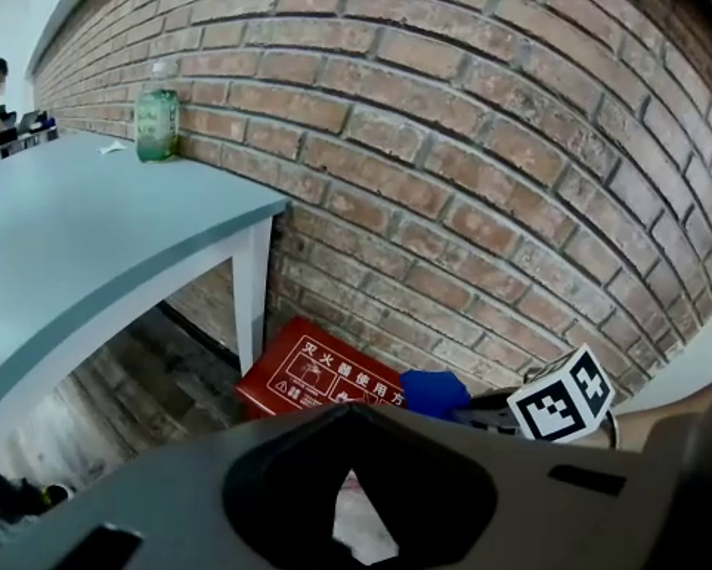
Operator: In this picture, how far from the camera is the red slab at <318, 375>?
1) 0.626 m 2) 0.228 m 3) 0.378 m
Robot: 3) 0.378 m
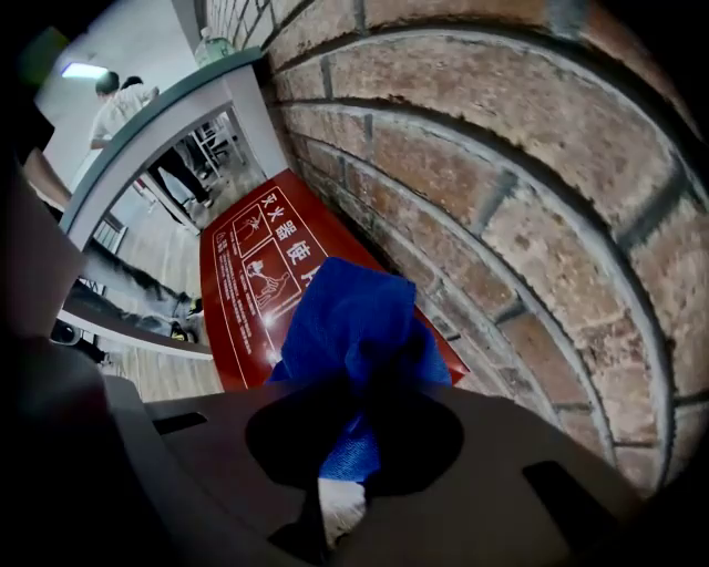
Operator: In this picture, how far from the camera is the surface at <339, 317>?
1) 0.113 m 2) 0.229 m
Robot: 1) 0.113 m
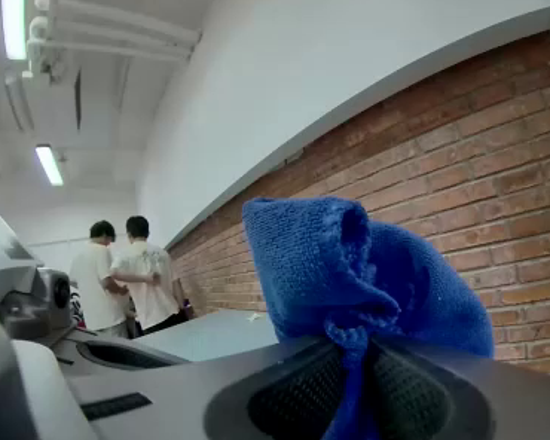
Operator: In this picture, how far from the camera is the surface at <274, 92>?
1) 0.846 m 2) 1.833 m
Robot: 1) 0.846 m
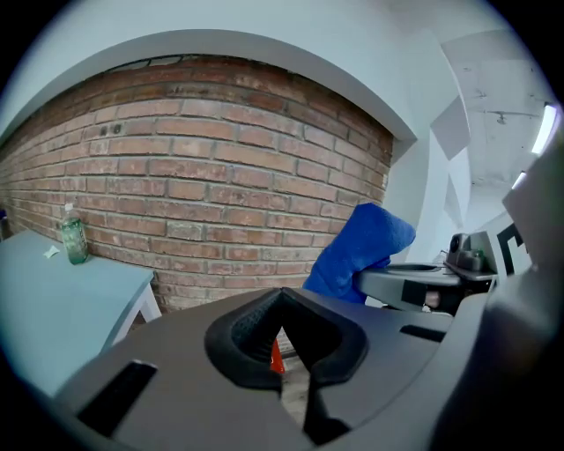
Operator: In this picture, how far from the camera is the surface at <253, 215>?
1) 0.705 m 2) 0.395 m 3) 1.260 m
Robot: 2) 0.395 m
